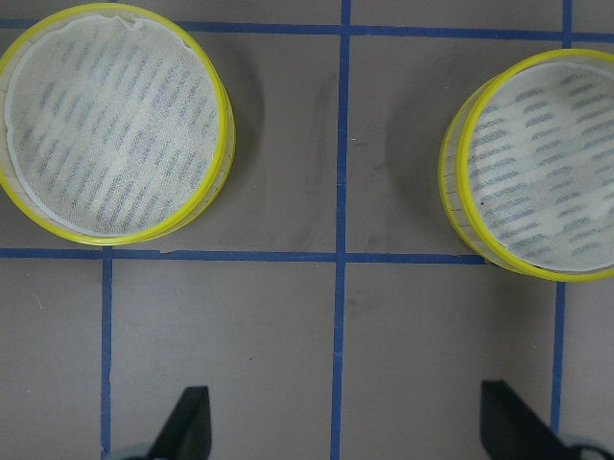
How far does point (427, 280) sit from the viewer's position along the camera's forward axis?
471 mm

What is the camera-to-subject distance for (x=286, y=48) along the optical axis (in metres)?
0.459

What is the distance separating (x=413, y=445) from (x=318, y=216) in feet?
0.870

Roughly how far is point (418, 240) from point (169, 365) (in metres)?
0.295

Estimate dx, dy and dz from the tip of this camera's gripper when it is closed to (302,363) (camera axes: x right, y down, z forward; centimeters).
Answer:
(-2.2, 8.5, 30.9)

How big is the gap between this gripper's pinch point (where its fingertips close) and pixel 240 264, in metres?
0.318

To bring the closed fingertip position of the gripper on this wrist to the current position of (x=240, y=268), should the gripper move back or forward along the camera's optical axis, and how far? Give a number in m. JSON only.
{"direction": "forward", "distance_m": 0.305}

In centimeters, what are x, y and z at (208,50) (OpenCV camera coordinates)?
(-10.7, -18.2, 45.5)

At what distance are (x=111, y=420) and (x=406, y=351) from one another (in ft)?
1.049

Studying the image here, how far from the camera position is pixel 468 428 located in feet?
1.557

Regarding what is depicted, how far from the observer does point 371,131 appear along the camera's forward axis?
1.526ft

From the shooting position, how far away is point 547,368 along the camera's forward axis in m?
0.476

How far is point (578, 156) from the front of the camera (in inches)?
17.97

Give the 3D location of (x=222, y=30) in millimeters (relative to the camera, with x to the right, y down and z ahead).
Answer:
(-93, -203, 455)

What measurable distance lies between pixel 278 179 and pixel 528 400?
1.172 feet

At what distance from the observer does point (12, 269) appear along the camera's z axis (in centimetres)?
45.8

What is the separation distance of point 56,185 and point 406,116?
1.147 feet

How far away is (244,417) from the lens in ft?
1.538

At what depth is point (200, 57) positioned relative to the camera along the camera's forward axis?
38.1 cm

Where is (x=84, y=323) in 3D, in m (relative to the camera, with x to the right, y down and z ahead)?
(-0.238, 0.101, 0.463)

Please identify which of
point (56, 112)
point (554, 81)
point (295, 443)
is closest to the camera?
point (56, 112)

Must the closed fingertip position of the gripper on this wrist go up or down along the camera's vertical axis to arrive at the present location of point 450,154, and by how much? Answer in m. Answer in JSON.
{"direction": "up", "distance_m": 0.130}

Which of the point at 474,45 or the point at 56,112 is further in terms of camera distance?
the point at 474,45

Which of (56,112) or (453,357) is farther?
(453,357)

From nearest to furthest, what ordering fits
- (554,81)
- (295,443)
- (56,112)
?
1. (56,112)
2. (554,81)
3. (295,443)

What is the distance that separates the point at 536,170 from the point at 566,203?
4.7 cm
